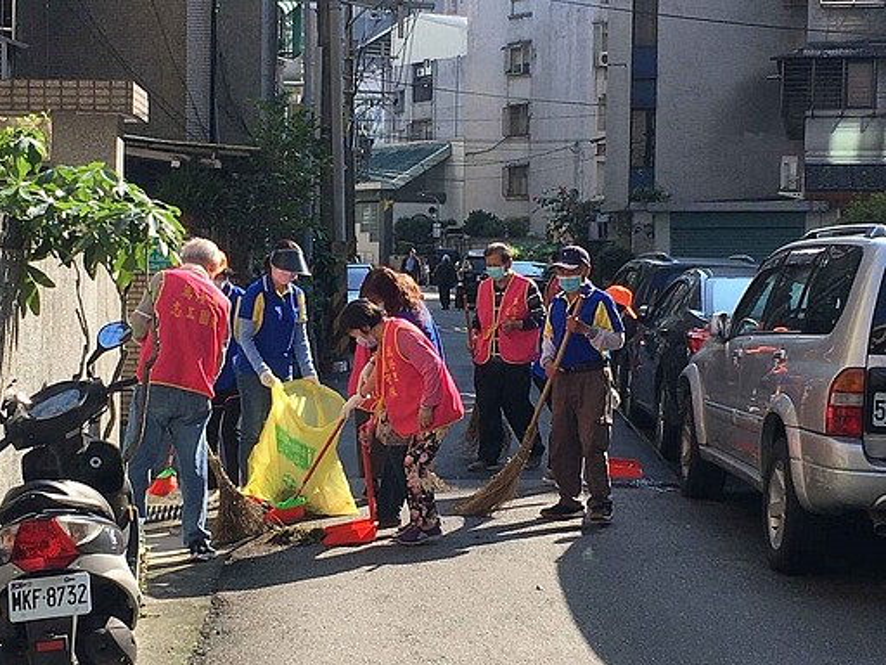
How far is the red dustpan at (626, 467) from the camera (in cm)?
1186.7
